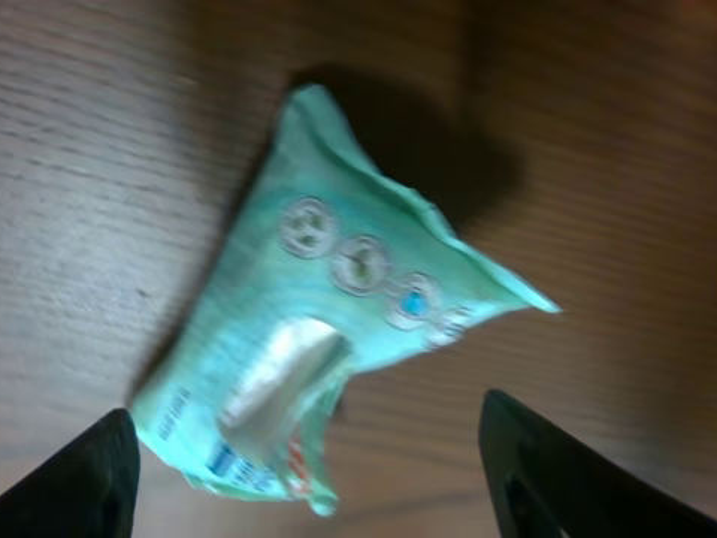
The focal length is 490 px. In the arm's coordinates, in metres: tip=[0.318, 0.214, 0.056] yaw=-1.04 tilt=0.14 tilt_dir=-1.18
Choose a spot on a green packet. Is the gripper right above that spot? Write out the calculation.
Green packet: pixel (351, 286)
Where the gripper would land: (279, 353)
Gap right in the image ≈ 0.017 m
Gap up in the image ≈ 0.019 m
Image right, in the arm's axes = (cos(yaw), sin(yaw)) = (cos(-1.04), sin(-1.04)) = (0.506, -0.862)
Image up, in the arm's axes = (-sin(yaw), cos(yaw)) = (0.862, 0.506)
Move = gap right × image right + gap up × image up = 0.017 × (0.506, -0.862) + 0.019 × (0.862, 0.506) = (0.025, -0.005) m
New position = tip + move = (0.318, 0.214) + (0.025, -0.005) = (0.343, 0.209) m
Distance to move = √(0.025² + (-0.005)²) = 0.025 m
Lined up (within 0.02 m)? 0.025 ≥ 0.02, so no
